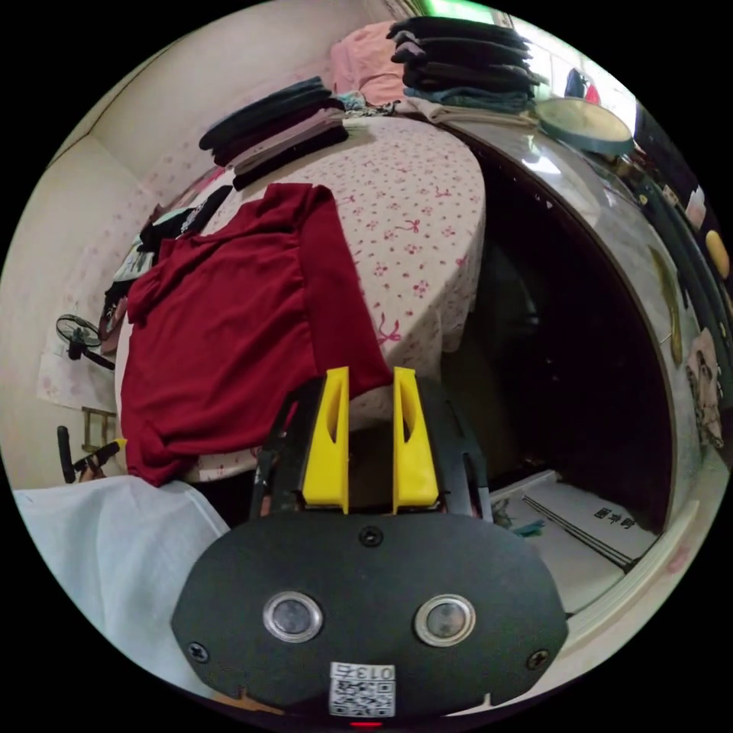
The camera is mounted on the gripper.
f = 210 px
How far from pixel (324, 229) is pixel (178, 347)?
[A] 50.8 cm [B] 28.6 cm [C] 16.1 cm
=> B
Going by depth from the camera, is pixel (178, 347) the nearer one relative to pixel (513, 476)?
[A] No [B] Yes
=> B
How far back from the lens is pixel (196, 376)?
[A] 22.7 cm [B] 11.0 cm
=> A
